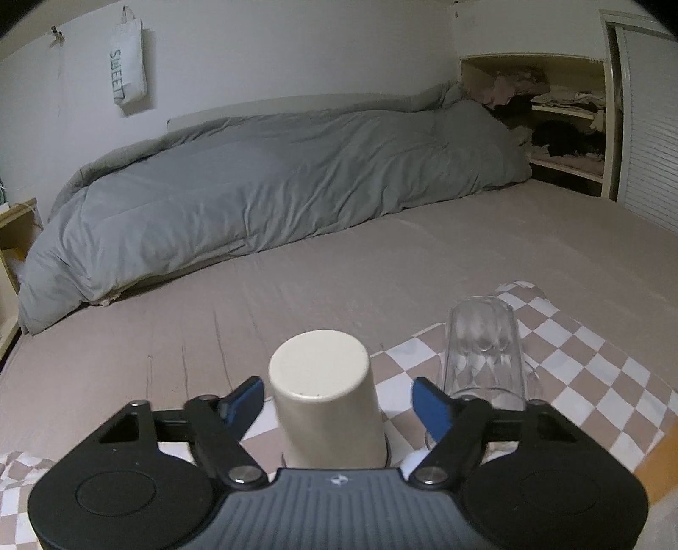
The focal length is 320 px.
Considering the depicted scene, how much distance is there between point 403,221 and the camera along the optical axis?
841 mm

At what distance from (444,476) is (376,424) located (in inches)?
4.53

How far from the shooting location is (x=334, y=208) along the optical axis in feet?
2.707

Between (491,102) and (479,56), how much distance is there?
0.846 ft

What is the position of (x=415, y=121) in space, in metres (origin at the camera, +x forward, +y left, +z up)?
(1.062, -0.304, 0.737)

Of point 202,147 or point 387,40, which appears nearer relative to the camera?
point 202,147

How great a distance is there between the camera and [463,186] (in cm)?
97.8

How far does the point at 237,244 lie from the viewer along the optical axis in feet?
2.421

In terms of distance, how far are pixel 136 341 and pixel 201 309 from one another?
0.475 ft

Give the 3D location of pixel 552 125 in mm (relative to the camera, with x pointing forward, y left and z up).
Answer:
(1107, -1074, 918)

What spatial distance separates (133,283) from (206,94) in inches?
27.88

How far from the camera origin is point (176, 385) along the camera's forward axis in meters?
0.406

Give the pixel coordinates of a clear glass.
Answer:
(483,356)

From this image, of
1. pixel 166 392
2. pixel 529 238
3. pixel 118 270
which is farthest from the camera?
pixel 529 238

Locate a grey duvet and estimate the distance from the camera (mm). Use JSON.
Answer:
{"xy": [276, 186], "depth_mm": 762}

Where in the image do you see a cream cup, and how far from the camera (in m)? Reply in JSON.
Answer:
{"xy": [326, 402], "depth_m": 0.145}

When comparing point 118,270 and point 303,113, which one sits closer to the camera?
point 118,270

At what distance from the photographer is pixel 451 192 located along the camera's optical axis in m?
0.965

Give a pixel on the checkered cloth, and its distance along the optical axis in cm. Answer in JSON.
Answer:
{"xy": [593, 372], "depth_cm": 24.0}

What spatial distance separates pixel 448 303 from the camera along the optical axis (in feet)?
1.675

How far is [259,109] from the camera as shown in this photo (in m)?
0.933
